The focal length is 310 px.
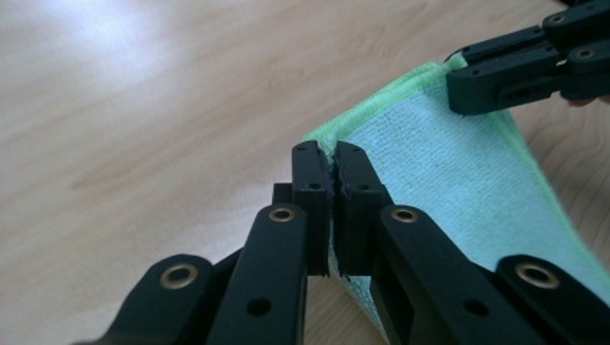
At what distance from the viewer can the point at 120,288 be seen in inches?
5.28

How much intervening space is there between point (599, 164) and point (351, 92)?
18.4 centimetres

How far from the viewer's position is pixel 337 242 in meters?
0.093

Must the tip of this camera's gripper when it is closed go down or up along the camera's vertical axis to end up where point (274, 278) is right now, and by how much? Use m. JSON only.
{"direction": "down", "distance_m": 0.024}

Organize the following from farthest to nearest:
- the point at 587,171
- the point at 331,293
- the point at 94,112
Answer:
the point at 587,171
the point at 94,112
the point at 331,293

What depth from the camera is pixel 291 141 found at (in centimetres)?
18.9

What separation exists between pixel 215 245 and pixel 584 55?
177mm

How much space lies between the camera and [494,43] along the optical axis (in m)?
0.139

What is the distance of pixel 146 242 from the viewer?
0.478 feet

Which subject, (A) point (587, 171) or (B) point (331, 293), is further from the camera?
(A) point (587, 171)

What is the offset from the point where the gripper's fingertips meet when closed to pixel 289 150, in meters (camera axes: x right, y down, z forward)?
(-0.014, -0.009, 0.078)

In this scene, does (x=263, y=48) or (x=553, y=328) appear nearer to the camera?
(x=553, y=328)

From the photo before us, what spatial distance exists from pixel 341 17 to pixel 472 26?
128 mm

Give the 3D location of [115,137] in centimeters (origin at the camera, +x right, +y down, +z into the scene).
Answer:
(-10.5, -2.0, 17.2)

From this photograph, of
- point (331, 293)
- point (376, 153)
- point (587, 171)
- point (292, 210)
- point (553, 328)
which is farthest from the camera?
point (587, 171)

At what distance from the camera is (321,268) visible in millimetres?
85

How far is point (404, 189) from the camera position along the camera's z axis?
0.127 metres

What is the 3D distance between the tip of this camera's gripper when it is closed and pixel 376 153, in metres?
0.029

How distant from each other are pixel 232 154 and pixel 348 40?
14.2 cm

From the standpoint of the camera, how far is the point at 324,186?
0.084 meters

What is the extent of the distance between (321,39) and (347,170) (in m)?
0.187

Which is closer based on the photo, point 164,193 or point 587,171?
point 164,193

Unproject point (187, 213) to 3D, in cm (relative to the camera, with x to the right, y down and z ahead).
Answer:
(-5.9, 2.0, 15.6)

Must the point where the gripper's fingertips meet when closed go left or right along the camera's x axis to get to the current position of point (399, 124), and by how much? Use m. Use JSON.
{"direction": "right", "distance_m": 0.035}

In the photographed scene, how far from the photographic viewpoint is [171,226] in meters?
0.151

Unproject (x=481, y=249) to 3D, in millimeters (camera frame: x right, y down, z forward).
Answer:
(77, 34, 136)

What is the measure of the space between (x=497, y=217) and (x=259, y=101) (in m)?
0.148
